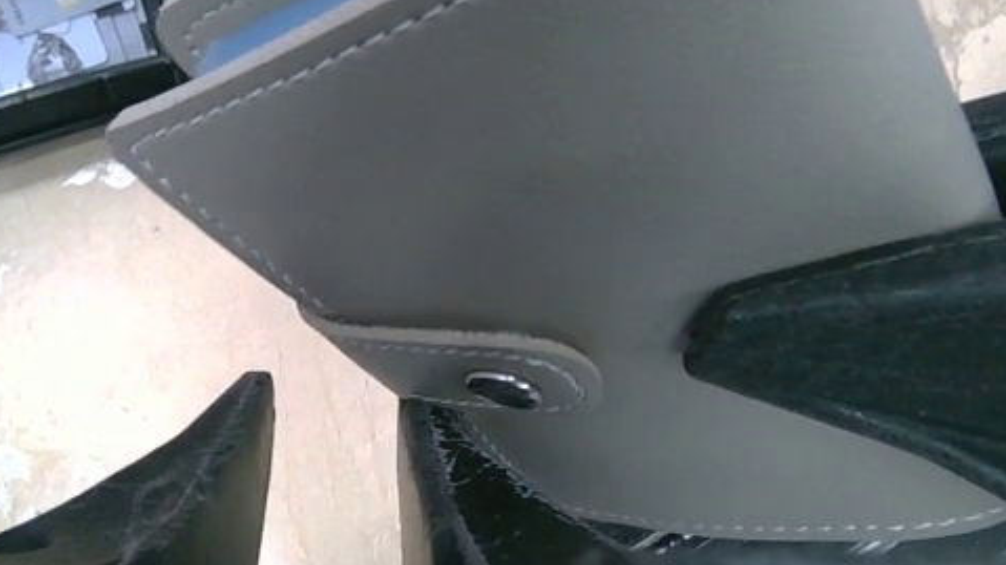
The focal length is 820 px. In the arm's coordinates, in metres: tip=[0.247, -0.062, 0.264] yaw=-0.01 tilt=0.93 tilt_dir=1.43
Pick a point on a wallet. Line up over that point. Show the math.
Wallet: pixel (599, 68)
Spot straight below the gripper: (273, 349)
Offset right in the image ≈ 0.010 m
Offset up in the image ≈ 0.032 m
Image right, in the arm's axes = (cos(yaw), sin(yaw)) = (cos(-0.01), sin(-0.01)) = (1.000, -0.010)
Image up, in the arm's axes = (-sin(yaw), cos(yaw)) = (0.010, 1.000)
Move = offset right · image right + offset up · image up = 0.010 · (1.000, -0.010) + 0.032 · (0.010, 1.000) = (0.010, 0.032) m
Target = tip + move = (0.247, -0.062) + (0.010, 0.032) = (0.257, -0.030) m
Distance to move = √(0.010² + 0.032²) = 0.034 m
Lined up before moving (within 0.02 m)? 0.034 ≥ 0.02, so no
